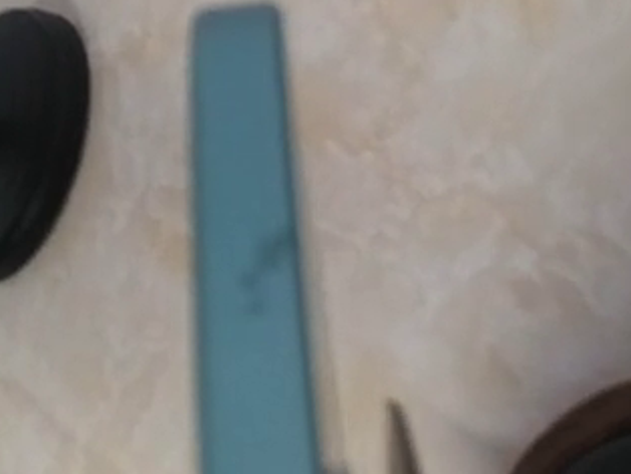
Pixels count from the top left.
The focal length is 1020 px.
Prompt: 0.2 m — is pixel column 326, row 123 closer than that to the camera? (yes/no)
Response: no

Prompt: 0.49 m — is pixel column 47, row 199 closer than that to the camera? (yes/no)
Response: yes

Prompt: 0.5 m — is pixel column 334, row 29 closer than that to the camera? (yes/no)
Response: yes

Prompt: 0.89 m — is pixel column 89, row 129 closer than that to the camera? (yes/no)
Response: yes

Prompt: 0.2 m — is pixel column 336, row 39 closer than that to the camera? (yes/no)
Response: no

